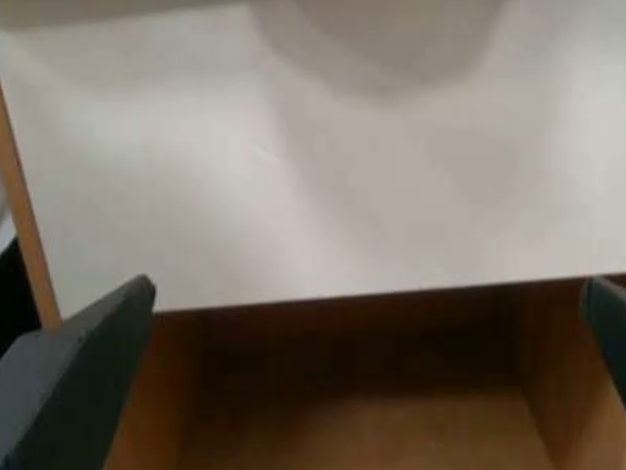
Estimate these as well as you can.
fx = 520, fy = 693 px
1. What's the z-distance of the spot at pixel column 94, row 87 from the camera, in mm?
about 261 mm
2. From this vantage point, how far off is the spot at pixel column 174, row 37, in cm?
about 25.3 cm
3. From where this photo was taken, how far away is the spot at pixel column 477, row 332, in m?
about 0.612 m
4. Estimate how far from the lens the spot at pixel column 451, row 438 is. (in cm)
about 50.3 cm
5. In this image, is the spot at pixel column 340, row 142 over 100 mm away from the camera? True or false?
true
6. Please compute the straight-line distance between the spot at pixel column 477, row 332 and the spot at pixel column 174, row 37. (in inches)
about 18.6 in
